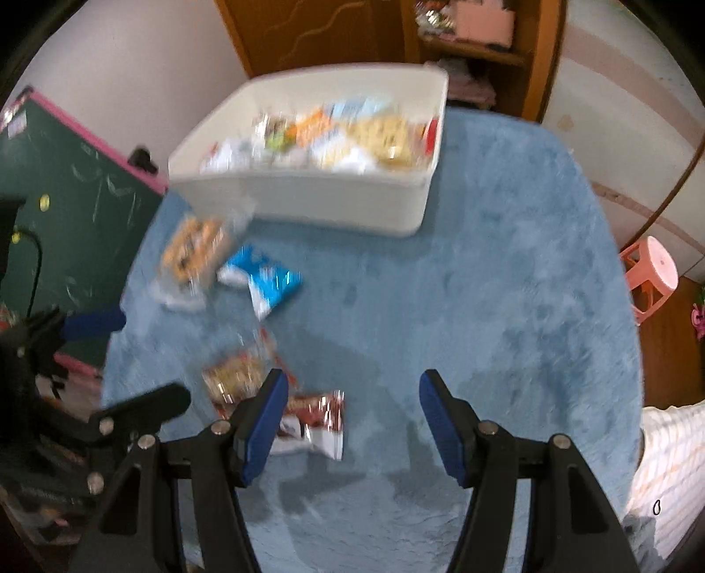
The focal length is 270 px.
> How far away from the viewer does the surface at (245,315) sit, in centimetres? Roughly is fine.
25 cm
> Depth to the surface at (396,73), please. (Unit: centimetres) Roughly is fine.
26 cm
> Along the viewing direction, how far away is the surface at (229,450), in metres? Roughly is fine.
0.07 m
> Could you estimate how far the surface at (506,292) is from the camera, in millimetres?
215 mm
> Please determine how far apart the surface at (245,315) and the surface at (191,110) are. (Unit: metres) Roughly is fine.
1.17 m
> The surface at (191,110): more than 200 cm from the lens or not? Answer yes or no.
No
